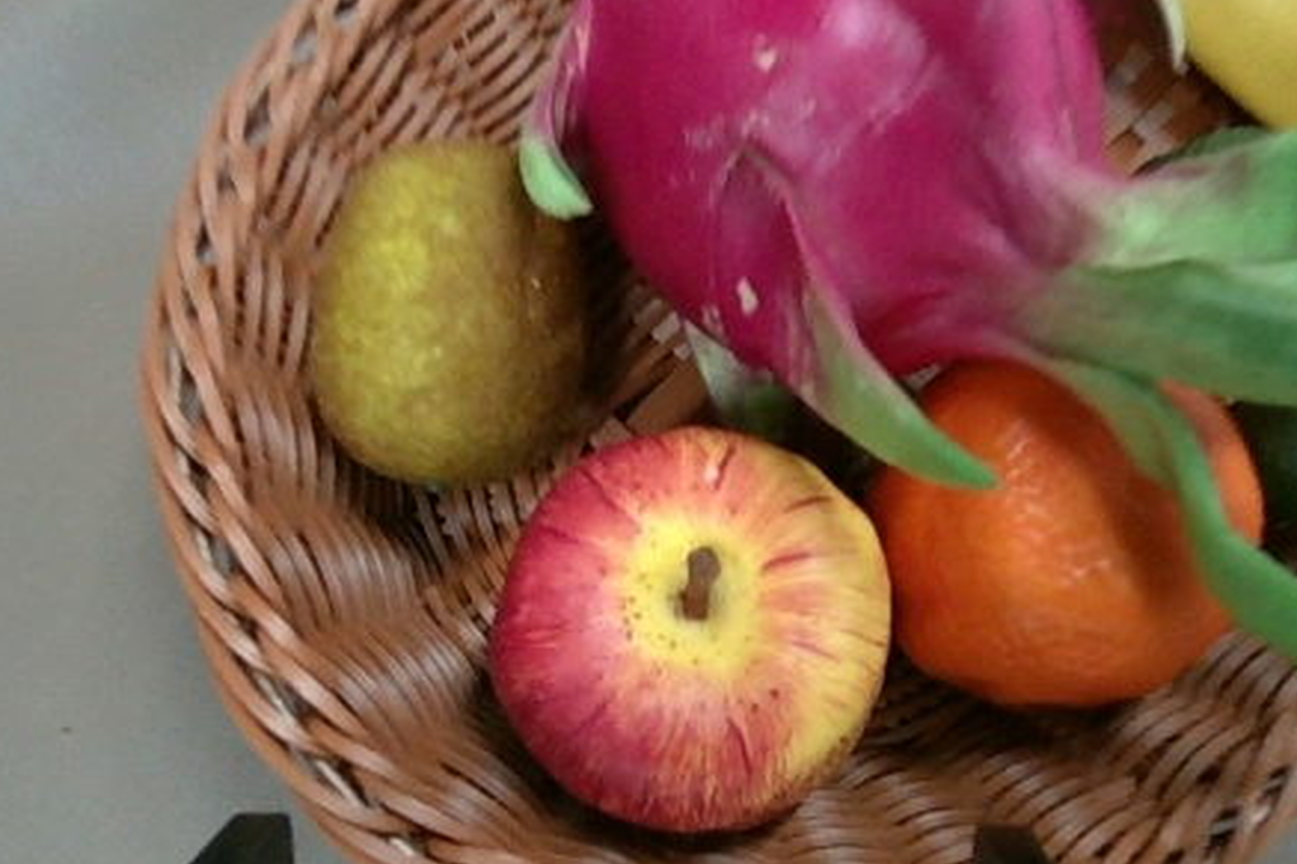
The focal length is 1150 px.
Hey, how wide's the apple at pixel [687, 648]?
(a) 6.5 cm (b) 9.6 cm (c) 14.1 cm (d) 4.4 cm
(a)
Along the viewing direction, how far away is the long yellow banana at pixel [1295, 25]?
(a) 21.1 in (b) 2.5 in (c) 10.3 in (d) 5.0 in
(c)
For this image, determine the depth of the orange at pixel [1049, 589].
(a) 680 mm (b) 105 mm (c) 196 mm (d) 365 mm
(c)
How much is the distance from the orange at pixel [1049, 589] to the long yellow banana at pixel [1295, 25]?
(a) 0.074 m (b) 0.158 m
(b)
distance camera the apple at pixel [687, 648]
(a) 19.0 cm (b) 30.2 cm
(a)
